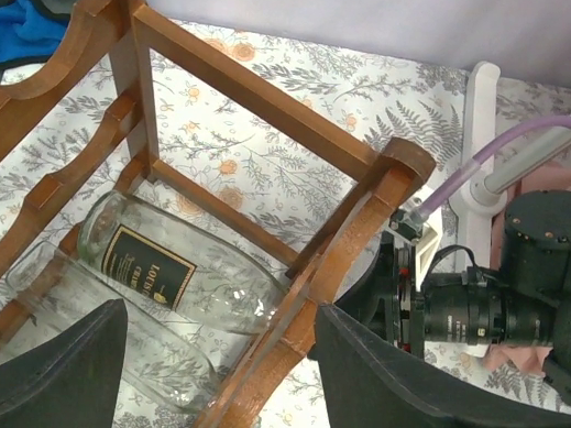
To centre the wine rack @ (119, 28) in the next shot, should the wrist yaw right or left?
left
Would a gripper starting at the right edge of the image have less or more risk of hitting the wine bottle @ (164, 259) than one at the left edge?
less
